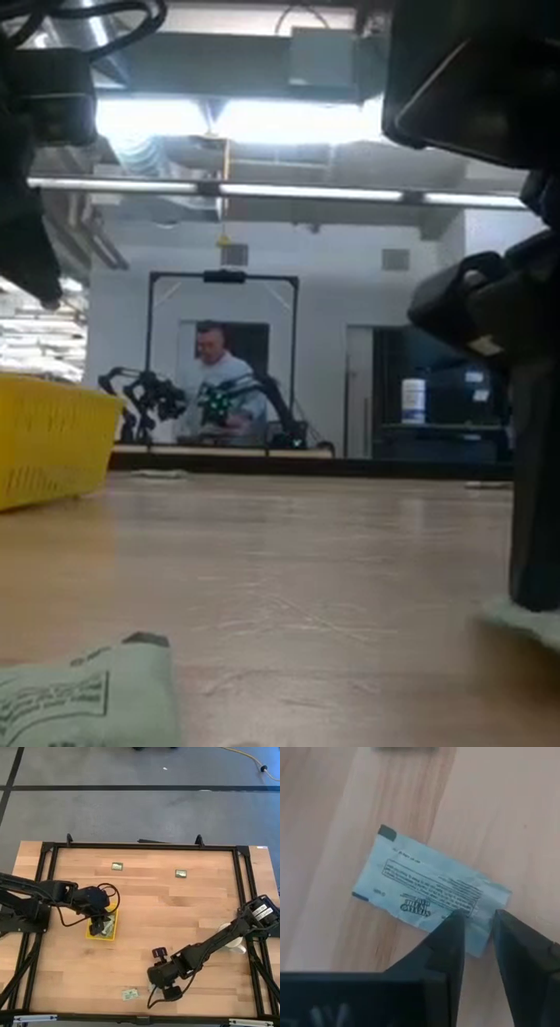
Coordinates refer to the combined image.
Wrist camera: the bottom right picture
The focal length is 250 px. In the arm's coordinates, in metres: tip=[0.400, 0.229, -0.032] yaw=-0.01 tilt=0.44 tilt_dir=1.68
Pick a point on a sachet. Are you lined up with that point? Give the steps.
Sachet: pixel (432, 891)
Where the gripper would land: (478, 928)
Gap right in the picture ~ -0.016 m
Gap up in the picture ~ 0.015 m
Picture right, in the arm's axes = (cos(yaw), sin(yaw)) = (cos(-0.01), sin(-0.01)) = (1.000, -0.010)
Picture up, in the arm's axes = (-sin(yaw), cos(yaw)) = (0.010, 1.000)
Move = gap right * picture right + gap up * picture up = -0.016 * (1.000, -0.010) + 0.015 * (0.010, 1.000) = (-0.016, 0.015) m
Target = tip + move = (0.400, 0.229) + (-0.016, 0.015) = (0.384, 0.244) m
Length of the move = sqrt((-0.016)**2 + 0.015**2) = 0.022 m
Lined up (within 0.02 m)? 0.022 >= 0.02, so no
